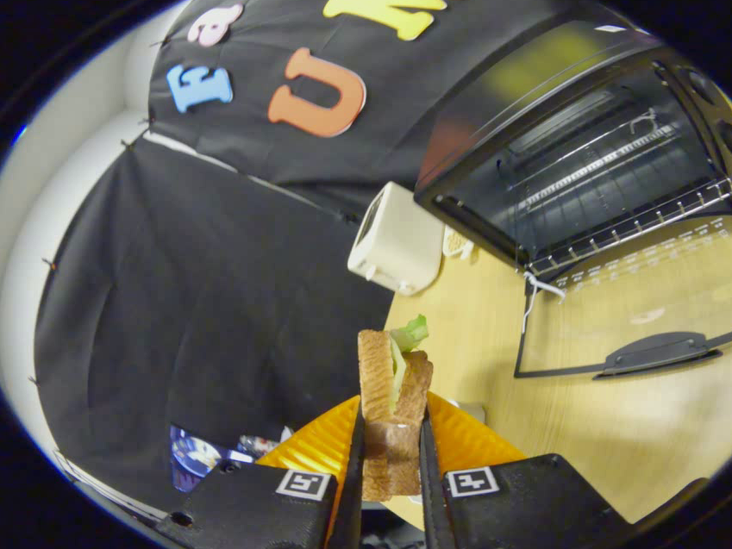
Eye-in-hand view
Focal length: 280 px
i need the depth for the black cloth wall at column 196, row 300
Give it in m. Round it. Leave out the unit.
0.82
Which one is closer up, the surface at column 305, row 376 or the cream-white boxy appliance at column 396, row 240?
cream-white boxy appliance at column 396, row 240
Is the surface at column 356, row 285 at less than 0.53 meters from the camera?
No
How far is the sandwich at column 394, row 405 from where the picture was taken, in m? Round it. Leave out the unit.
0.11
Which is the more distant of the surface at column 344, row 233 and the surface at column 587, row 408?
surface at column 344, row 233
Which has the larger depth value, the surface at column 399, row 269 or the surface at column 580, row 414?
surface at column 399, row 269
